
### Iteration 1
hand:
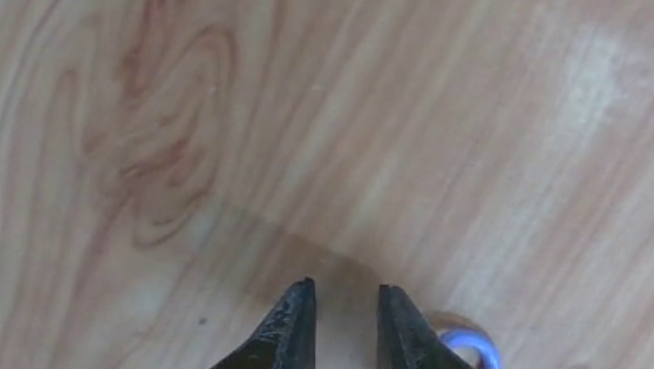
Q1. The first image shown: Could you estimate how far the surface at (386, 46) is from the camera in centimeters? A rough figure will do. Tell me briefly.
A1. Roughly 14 centimetres.

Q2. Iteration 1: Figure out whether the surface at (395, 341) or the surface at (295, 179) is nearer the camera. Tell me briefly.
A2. The nearer one is the surface at (395, 341).


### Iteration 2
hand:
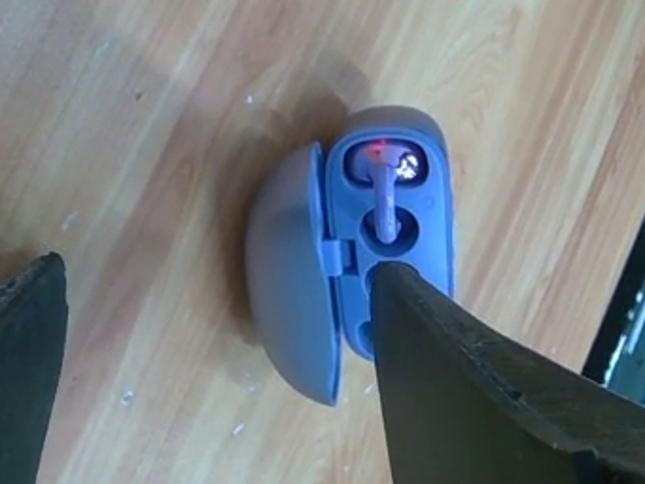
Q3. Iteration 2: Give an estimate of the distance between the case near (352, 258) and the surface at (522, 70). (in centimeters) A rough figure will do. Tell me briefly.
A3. That's roughly 12 centimetres.


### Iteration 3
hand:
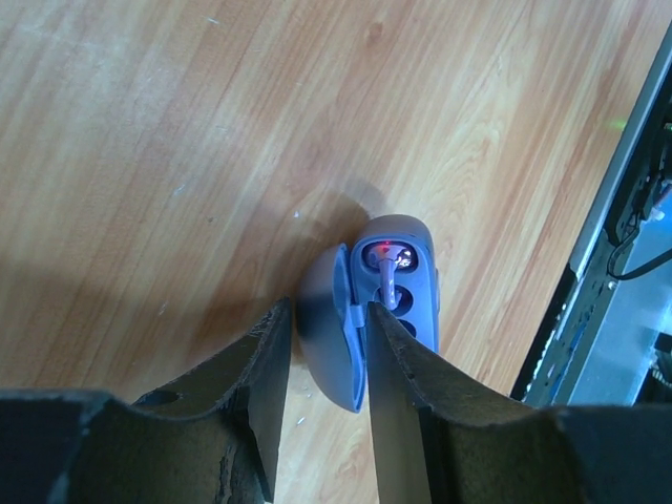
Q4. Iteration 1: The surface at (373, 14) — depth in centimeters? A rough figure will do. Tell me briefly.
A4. That's 14 centimetres.

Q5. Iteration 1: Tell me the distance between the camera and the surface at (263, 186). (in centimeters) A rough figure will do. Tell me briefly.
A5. About 15 centimetres from the camera.

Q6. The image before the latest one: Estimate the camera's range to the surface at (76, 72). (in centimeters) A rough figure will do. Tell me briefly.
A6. 14 centimetres or so.

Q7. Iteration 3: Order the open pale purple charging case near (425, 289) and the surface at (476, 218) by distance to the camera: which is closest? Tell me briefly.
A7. It's the open pale purple charging case near (425, 289).

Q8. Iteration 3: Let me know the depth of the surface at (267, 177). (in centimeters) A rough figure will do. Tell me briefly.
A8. 13 centimetres from the camera.

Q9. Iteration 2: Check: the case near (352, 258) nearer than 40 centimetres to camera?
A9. yep

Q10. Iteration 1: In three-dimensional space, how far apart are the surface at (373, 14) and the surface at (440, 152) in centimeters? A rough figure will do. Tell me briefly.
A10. Just about 3 centimetres.

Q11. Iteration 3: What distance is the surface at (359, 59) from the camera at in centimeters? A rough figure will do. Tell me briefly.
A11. The surface at (359, 59) sits about 15 centimetres away.

